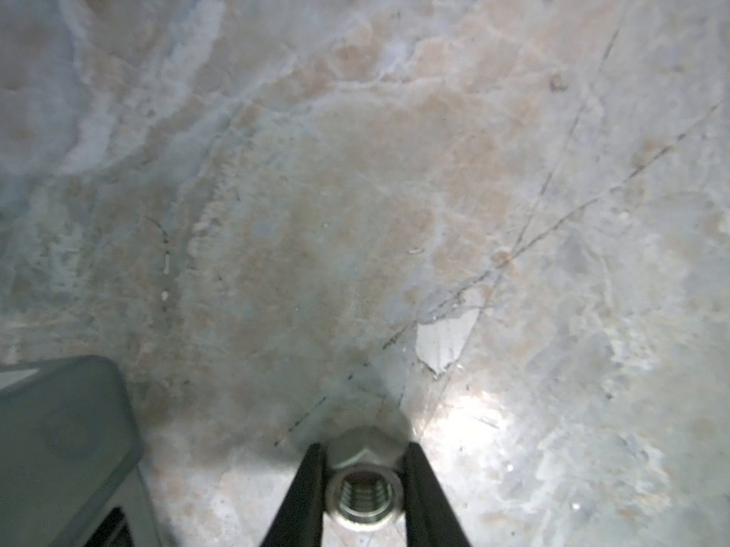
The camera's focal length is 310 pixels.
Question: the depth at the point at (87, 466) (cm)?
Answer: around 6.9 centimeters

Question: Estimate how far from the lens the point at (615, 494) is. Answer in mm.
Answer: around 102 millimeters

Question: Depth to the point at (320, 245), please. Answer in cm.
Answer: around 8.4 centimeters

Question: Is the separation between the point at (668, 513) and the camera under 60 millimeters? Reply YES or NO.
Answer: NO

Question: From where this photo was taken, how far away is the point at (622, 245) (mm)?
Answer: around 86 millimeters

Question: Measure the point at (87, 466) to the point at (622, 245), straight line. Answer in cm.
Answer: around 14.5 centimeters

